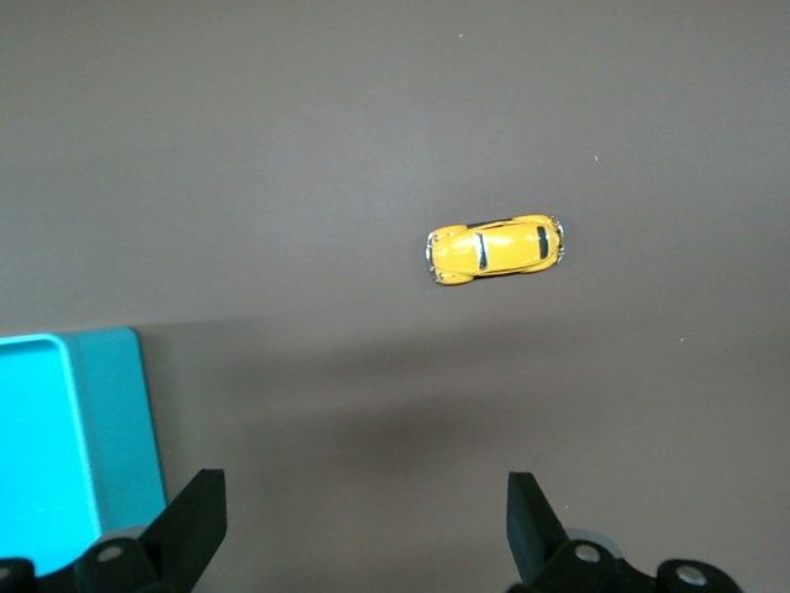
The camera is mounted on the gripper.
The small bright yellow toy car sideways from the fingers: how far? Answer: Right by 10.8 cm.
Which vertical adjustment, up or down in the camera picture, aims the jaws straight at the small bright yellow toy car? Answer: Up.
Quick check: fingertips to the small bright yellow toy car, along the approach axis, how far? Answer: 22.3 cm.
